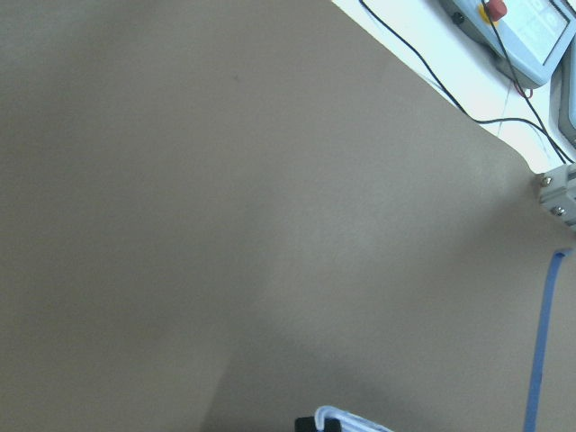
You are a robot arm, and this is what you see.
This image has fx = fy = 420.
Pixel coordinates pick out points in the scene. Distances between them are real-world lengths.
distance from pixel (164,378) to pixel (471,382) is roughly 19 cm
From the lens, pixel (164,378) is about 19 cm away.
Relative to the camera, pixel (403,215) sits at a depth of 28 cm.
